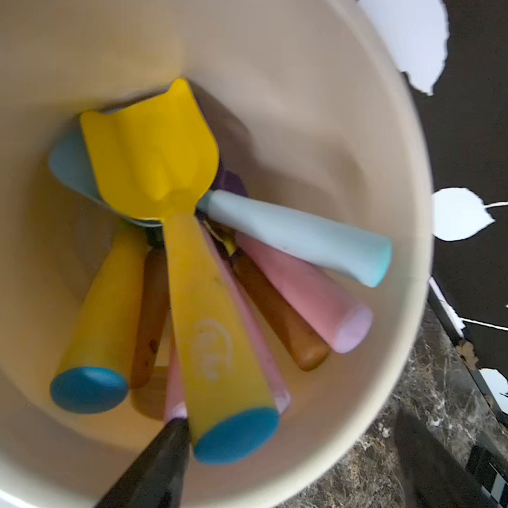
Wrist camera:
Getting the fingertips onto the yellow hand trowel near <151, 144> requires moving 8cm to the left, 6cm up and 13cm forward.
